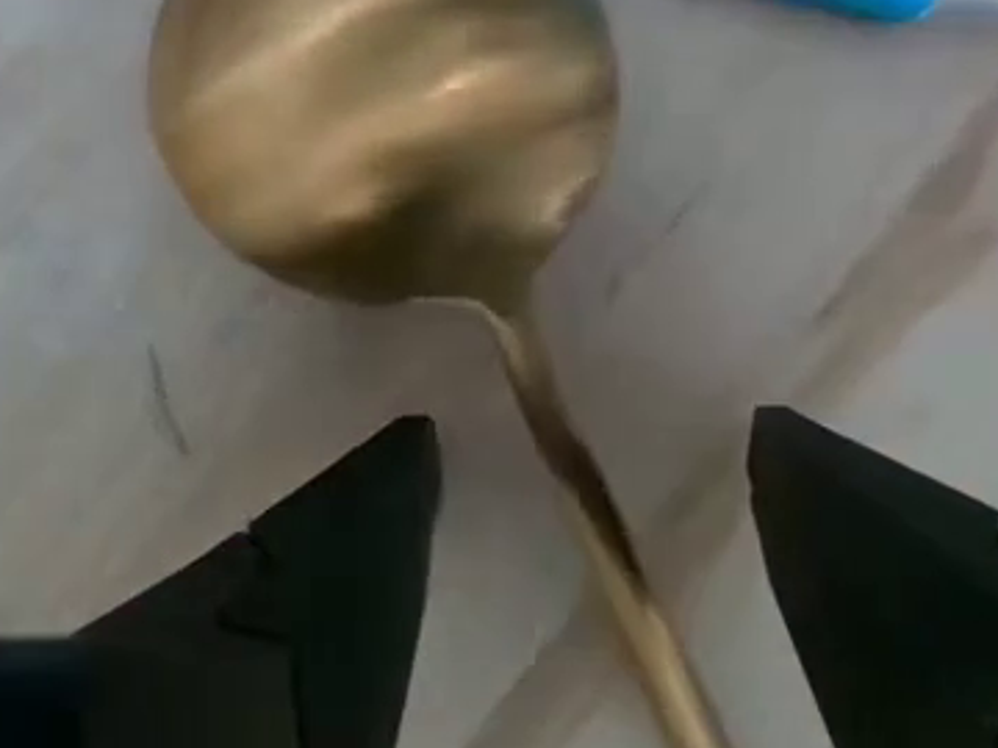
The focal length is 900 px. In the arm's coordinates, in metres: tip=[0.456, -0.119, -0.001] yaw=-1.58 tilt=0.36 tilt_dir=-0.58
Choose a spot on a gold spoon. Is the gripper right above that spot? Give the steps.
Gold spoon: pixel (383, 51)
Spot straight below the gripper: (577, 440)
Offset right in the picture ≈ -0.024 m
Offset up in the picture ≈ 0.044 m
Picture right, in the arm's axes = (cos(yaw), sin(yaw)) = (cos(-1.58), sin(-1.58)) = (-0.009, -1.000)
Picture up, in the arm's axes = (-sin(yaw), cos(yaw)) = (1.000, -0.009)
Move = offset right × picture right + offset up × picture up = -0.024 × (-0.009, -1.000) + 0.044 × (1.000, -0.009) = (0.044, 0.024) m
Target = tip + move = (0.456, -0.119) + (0.044, 0.024) = (0.500, -0.095) m
Distance to move = √(0.044² + 0.024²) = 0.050 m
Lined up (within 0.02 m)? 0.050 ≥ 0.02, so no
